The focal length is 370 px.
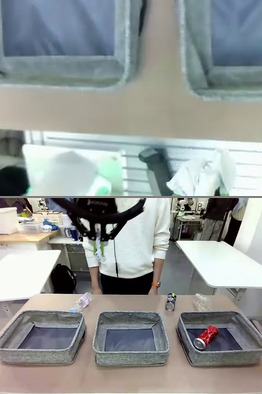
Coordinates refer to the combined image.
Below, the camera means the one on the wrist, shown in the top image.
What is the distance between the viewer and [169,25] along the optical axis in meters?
0.54

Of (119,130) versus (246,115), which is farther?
(119,130)

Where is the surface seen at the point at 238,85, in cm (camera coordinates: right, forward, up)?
(15.1, 50.6, 1.9)

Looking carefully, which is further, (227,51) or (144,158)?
(144,158)

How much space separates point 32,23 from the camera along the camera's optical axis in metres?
0.59

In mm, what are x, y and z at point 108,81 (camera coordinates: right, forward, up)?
(-33, 540, 25)

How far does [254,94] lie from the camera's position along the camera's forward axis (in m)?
0.46

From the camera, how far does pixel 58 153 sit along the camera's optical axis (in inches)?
32.41

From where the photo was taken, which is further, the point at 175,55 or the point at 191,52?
the point at 175,55

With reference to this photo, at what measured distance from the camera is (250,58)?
1.690 feet

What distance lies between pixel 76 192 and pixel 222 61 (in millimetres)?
405

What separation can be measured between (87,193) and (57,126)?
189 mm

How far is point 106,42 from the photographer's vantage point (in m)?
0.57

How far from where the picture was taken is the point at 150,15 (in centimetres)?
54.4

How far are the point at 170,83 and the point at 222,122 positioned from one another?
0.10 meters

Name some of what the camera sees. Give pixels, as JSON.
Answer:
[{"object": "paper wad", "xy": [196, 175]}]

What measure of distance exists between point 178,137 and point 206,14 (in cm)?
20.4

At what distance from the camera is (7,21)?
23.79 inches
